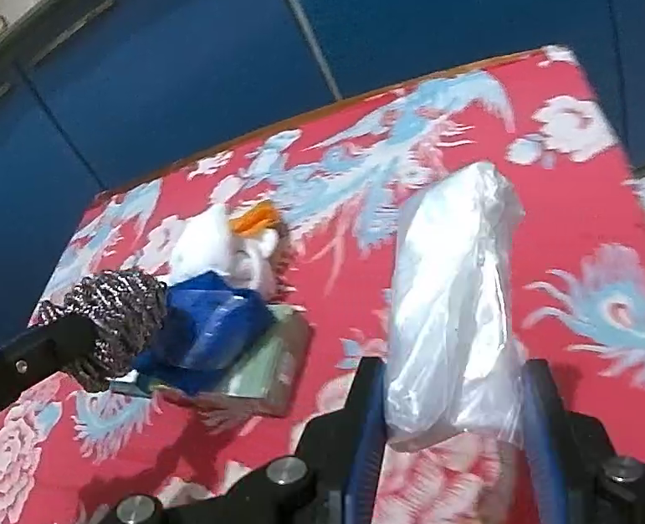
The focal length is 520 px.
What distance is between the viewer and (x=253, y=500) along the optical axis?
74 millimetres

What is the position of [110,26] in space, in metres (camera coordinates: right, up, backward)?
(-0.301, 0.299, -0.594)

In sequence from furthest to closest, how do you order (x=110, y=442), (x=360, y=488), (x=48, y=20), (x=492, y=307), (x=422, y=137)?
(x=48, y=20) > (x=422, y=137) > (x=110, y=442) > (x=492, y=307) > (x=360, y=488)

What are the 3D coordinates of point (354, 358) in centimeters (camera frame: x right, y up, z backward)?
(1.6, -5.0, -26.4)

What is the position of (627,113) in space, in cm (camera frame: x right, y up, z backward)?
(54.2, 27.3, -78.1)

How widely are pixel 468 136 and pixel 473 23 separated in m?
0.415

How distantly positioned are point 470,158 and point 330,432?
27.3cm

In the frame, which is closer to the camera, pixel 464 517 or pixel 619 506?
pixel 619 506

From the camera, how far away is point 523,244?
0.847ft

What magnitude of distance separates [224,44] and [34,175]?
360 mm

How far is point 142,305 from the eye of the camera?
222 millimetres

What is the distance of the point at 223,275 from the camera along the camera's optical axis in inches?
11.23

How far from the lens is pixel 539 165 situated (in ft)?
0.959

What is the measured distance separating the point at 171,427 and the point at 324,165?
0.226 meters

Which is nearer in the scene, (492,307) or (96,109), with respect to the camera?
(492,307)

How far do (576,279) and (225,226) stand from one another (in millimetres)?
192

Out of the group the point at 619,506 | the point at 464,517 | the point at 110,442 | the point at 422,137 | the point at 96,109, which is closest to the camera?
the point at 619,506

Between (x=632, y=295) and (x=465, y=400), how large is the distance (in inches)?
5.86

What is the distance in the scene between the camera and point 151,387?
31.3cm

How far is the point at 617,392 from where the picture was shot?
0.596ft

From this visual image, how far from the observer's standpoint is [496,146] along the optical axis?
323 millimetres

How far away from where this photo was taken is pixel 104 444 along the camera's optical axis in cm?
31.7

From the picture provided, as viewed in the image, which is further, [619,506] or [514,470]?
[514,470]
